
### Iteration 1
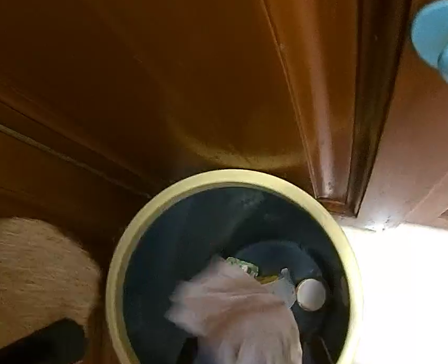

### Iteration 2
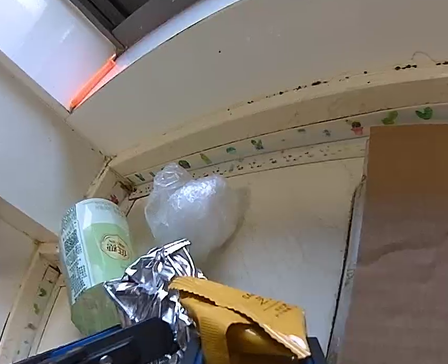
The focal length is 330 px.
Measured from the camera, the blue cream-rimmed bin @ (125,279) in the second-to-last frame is 30.2 cm away.

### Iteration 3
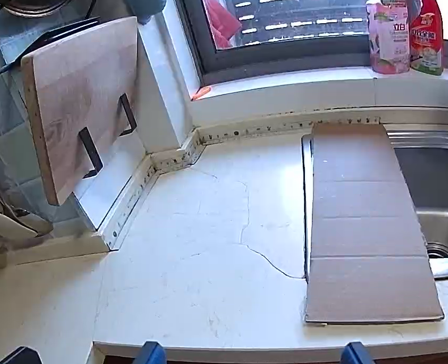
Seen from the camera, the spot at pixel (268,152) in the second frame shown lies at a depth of 24.5 cm.
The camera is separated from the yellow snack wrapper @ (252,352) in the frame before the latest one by 10.3 cm.
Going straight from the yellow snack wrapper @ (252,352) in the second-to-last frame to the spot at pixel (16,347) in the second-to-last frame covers 33.4 cm.
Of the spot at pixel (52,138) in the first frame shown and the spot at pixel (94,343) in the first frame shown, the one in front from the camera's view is the spot at pixel (52,138) in the first frame shown.
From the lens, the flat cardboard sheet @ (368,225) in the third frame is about 42.9 cm away.
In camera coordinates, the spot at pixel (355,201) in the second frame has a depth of 17.1 cm.
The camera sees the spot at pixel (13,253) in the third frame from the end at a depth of 27.8 cm.
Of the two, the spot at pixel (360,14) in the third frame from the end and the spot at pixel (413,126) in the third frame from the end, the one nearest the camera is the spot at pixel (360,14) in the third frame from the end.
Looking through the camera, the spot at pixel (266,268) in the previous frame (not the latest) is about 17.9 cm away.
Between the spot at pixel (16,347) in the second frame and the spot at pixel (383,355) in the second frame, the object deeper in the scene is the spot at pixel (16,347) in the second frame.
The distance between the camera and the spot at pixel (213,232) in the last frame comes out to 51.7 cm.
